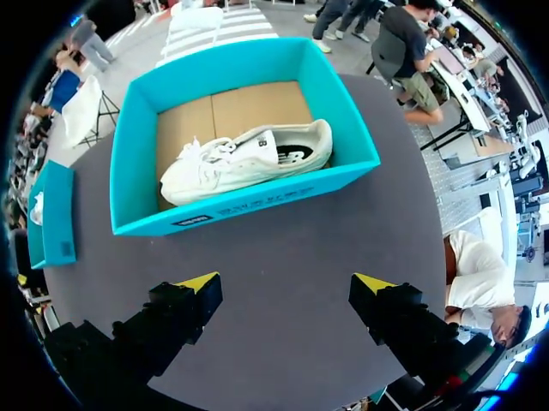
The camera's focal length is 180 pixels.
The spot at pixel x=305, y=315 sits 30.8cm from the camera.
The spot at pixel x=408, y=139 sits 39.8cm from the camera.
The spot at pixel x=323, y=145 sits 22.7cm from the camera.
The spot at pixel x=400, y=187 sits 36.9cm from the camera.
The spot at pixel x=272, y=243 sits 31.8cm from the camera.
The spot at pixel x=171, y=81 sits 23.9cm from the camera.
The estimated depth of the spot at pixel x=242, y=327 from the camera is 29.1cm.
